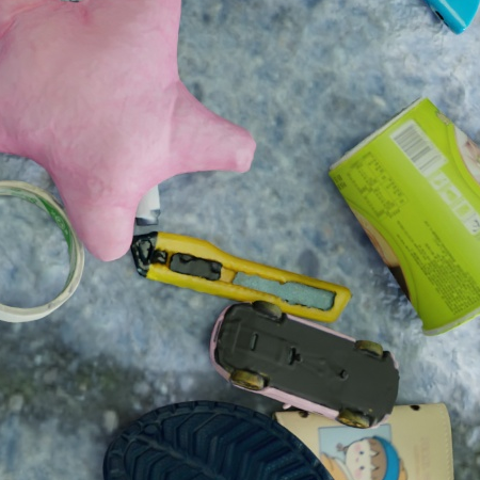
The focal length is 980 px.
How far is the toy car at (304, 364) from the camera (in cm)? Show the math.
Opposite edges: (212, 330), (396, 400)
Physical size across the view ≈ 12.3 cm
Size in pixels = √((396 - 212)² + (400 - 330)²) = 197 px
Distance = focal length · physical size / size in pixels = 980 · 12.3 / 197 = 61.2 cm
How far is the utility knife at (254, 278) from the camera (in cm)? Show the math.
Opposite edges: (131, 248), (348, 302)
Physical size across the view ≈ 14.4 cm
Size in pixels = √((348 - 131)² + (302 - 248)²) = 224 px
Distance = focal length · physical size / size in pixels = 980 · 14.4 / 224 = 63.0 cm
